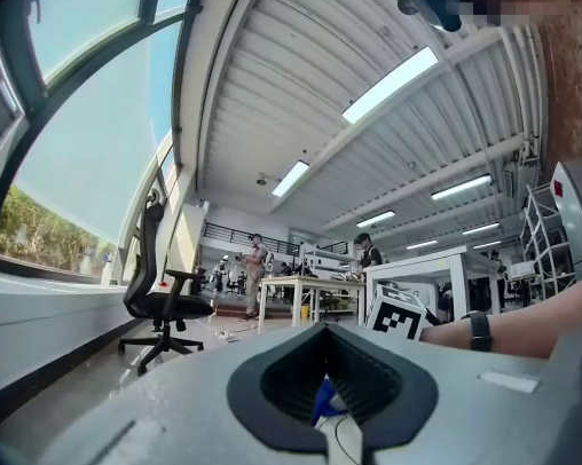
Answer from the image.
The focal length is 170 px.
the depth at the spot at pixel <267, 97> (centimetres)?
Roughly 199.2 centimetres
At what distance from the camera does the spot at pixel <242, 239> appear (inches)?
Roughly 193.3 inches
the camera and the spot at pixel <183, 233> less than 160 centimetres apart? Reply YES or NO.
NO
